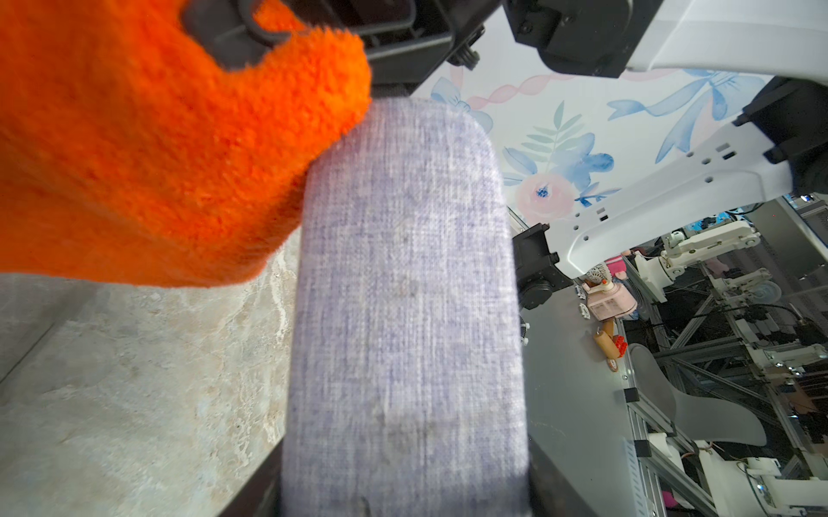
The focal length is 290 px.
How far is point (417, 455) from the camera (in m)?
0.06
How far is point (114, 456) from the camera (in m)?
0.19
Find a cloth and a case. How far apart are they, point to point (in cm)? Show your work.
Cloth: pixel (157, 157), depth: about 5.8 cm
Case: pixel (403, 291), depth: about 6.8 cm
Gap in the image plane: about 5.6 cm
Depth gap = 6.8 - 5.8 = 1.0 cm
Straight-line distance = sqrt(gap in the image plane^2 + depth gap^2) = sqrt(5.6^2 + 1.0^2) = 5.7 cm
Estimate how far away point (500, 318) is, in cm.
7.1
